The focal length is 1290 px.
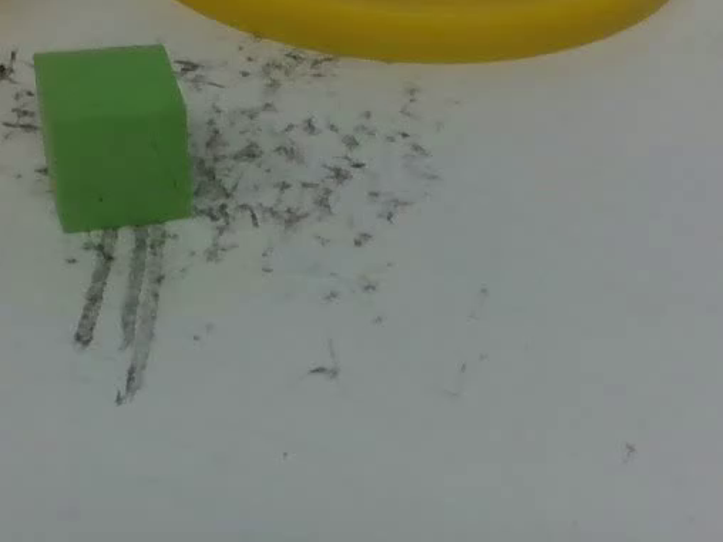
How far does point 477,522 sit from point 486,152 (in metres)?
0.14

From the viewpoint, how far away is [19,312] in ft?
1.03

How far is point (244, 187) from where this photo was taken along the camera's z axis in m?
0.36

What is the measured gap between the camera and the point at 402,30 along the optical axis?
1.352 feet

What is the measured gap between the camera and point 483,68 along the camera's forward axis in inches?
16.52

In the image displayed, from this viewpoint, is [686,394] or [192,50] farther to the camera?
[192,50]

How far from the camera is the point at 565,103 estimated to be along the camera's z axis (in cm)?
40.6

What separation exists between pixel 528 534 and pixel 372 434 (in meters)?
0.04

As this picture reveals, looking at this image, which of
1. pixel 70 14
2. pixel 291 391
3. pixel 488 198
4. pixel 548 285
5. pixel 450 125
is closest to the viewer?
pixel 291 391

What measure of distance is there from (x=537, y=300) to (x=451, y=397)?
0.04 metres

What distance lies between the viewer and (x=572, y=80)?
0.42m

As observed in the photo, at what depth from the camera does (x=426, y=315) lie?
1.065ft

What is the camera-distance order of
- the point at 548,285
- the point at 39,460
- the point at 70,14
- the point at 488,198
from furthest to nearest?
1. the point at 70,14
2. the point at 488,198
3. the point at 548,285
4. the point at 39,460

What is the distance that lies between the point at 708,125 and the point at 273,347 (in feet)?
0.55

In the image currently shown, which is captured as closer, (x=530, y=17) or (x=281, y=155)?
(x=281, y=155)

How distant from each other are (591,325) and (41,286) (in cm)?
13.8

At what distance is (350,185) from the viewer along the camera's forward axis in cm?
36.5

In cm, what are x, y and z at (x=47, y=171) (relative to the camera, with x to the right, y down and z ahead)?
(-8.7, -2.7, 36.0)

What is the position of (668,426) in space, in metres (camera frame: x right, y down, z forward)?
(0.071, 0.036, 0.300)

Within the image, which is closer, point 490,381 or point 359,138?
point 490,381

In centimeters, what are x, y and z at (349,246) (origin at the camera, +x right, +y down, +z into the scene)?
(-0.3, -0.6, 34.3)

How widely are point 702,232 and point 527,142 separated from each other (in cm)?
5.9

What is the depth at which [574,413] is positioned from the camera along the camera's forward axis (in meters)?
0.30
